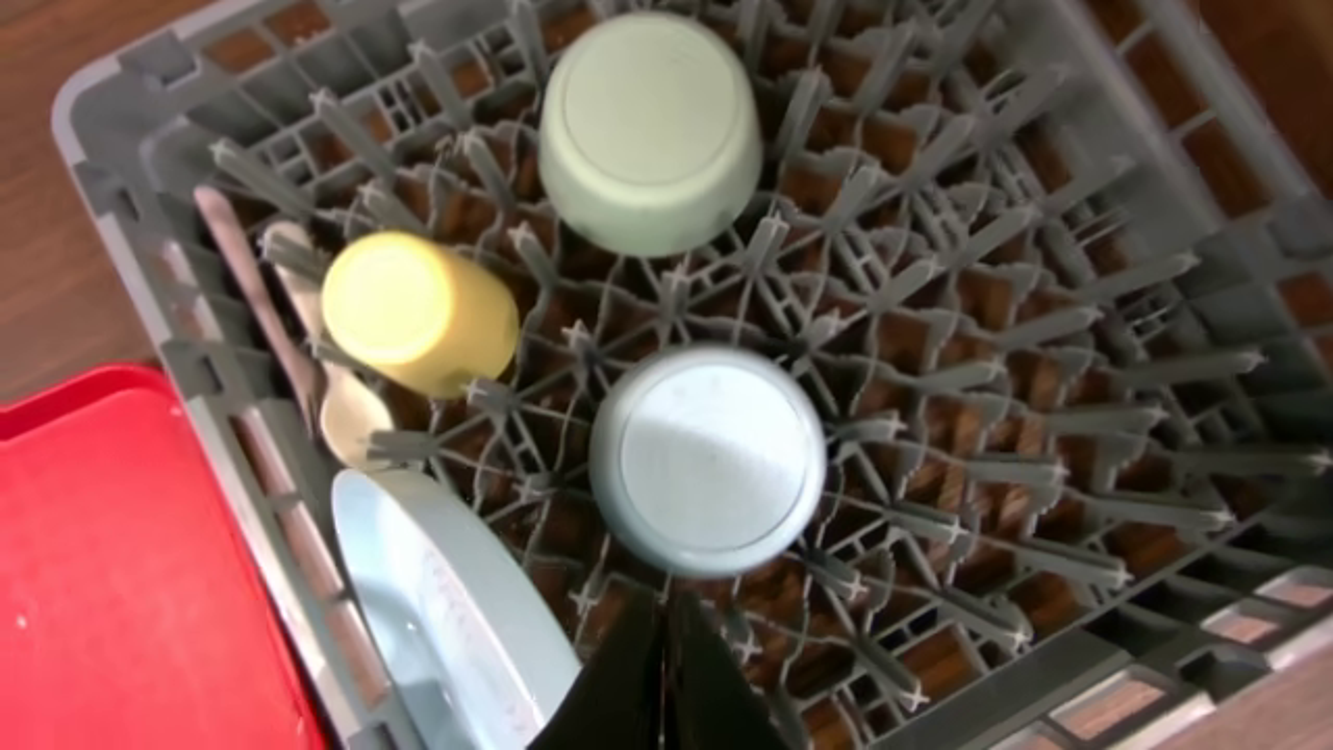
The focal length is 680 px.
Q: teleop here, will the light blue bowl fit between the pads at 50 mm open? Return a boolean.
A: False
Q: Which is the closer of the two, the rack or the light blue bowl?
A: The light blue bowl.
